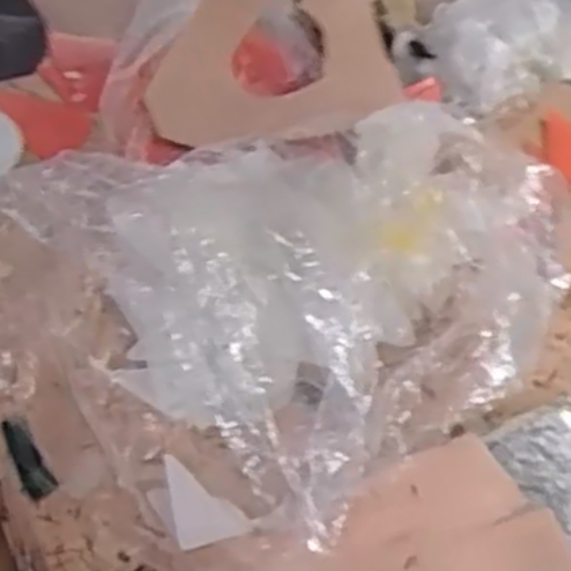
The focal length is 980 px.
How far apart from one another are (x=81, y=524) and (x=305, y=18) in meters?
0.481

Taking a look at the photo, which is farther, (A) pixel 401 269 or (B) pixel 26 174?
(A) pixel 401 269

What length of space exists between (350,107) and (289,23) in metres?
0.099

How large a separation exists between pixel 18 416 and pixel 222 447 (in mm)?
126

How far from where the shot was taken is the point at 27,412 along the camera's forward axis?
599mm

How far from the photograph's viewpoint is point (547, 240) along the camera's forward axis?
2.202 feet

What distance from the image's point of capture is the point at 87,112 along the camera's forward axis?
79.1 centimetres

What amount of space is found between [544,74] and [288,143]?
0.292m

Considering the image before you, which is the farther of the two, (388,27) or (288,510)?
(388,27)

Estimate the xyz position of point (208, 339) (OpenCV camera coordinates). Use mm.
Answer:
(-39, 27, 501)

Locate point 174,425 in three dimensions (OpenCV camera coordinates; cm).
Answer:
(-6.7, 8.4, 59.5)

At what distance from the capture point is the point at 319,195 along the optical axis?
69.6 cm

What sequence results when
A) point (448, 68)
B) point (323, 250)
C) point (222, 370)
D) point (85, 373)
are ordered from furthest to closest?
point (448, 68), point (323, 250), point (85, 373), point (222, 370)

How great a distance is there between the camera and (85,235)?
53.1cm

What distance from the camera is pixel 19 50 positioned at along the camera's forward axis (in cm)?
81.1

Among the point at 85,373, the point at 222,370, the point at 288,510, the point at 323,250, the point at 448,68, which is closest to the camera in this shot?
the point at 222,370

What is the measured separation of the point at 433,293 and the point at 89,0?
435 millimetres

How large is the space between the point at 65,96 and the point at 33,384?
288 mm

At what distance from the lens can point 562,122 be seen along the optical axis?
0.884 m

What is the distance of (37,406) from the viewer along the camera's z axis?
59.9cm

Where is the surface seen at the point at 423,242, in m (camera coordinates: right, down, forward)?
(0.094, -0.030, 0.686)

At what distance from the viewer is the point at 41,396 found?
0.598 meters

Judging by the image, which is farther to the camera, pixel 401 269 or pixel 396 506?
pixel 401 269
